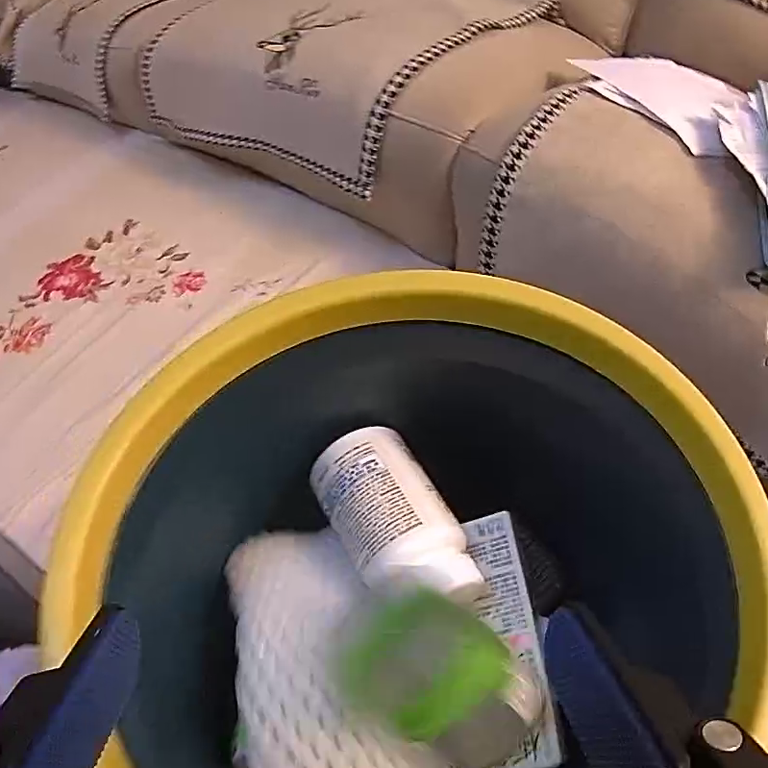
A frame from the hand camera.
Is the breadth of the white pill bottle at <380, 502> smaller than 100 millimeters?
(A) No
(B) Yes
(B) Yes
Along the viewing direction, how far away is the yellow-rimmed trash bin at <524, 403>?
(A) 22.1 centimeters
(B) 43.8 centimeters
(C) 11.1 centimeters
(A) 22.1 centimeters
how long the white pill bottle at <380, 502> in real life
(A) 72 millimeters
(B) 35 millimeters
(A) 72 millimeters
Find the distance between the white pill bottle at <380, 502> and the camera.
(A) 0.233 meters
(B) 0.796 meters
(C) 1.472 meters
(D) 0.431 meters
(A) 0.233 meters
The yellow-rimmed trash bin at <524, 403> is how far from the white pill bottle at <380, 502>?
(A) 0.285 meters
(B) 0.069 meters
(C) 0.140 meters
(B) 0.069 meters
